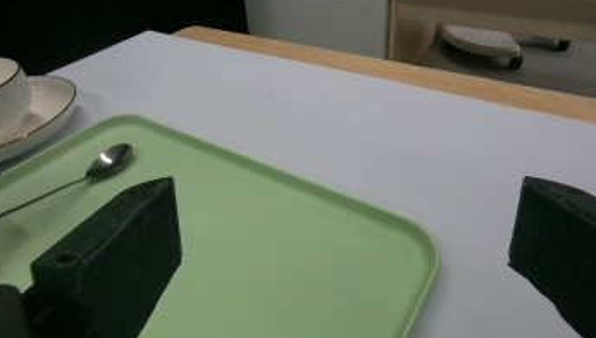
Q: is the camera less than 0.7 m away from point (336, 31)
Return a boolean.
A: False
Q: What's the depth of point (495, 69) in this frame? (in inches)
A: 63.8 in
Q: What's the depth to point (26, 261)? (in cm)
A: 28.2 cm
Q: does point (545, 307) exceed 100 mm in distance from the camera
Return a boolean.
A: True
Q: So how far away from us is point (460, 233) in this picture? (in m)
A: 0.266 m
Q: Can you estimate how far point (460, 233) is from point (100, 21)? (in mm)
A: 1278 mm
